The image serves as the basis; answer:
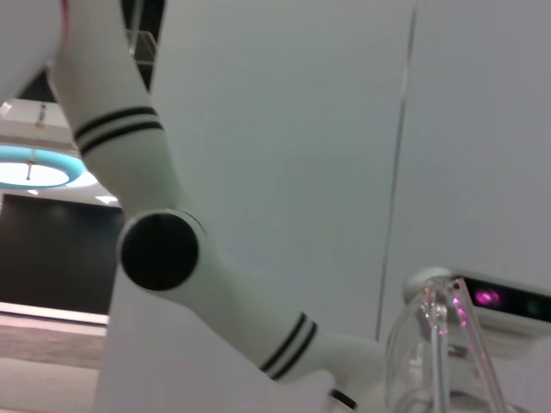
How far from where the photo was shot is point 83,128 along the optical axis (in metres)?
0.376

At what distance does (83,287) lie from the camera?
4802 millimetres

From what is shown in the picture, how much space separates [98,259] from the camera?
4820 mm

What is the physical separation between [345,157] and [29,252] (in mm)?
4830

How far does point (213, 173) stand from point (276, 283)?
0.181 m

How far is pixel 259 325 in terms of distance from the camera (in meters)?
0.363

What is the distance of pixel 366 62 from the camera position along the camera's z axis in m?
0.757

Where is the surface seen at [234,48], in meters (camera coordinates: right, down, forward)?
(-0.068, -0.233, 0.765)

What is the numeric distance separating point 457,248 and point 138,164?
0.503 meters

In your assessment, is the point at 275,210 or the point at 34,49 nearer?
the point at 34,49

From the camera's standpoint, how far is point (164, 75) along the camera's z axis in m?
0.765

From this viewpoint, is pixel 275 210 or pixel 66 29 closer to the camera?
pixel 66 29

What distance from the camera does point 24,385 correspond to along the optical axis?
3585mm

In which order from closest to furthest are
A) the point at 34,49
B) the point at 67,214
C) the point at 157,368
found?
the point at 34,49 < the point at 157,368 < the point at 67,214

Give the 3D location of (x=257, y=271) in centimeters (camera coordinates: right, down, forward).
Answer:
(-3.3, 8.9, 72.8)

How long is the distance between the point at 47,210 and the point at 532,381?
4.944 meters

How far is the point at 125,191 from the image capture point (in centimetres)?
37.3

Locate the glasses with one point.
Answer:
[440, 360]
